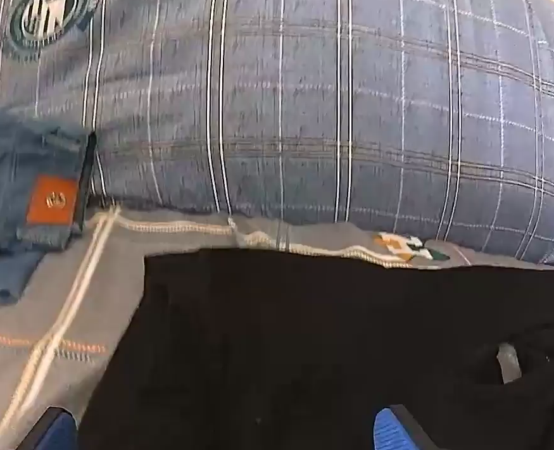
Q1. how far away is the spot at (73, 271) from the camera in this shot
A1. Its depth is about 36.4 centimeters.

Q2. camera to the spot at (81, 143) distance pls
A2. I'd say 48.8 centimeters.

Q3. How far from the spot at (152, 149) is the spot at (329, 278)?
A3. Somewhere around 31.7 centimeters.

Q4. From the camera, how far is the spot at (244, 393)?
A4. Maybe 23.1 centimeters.

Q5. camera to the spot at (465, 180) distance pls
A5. The camera is 52.4 centimeters from the spot at (465, 180).

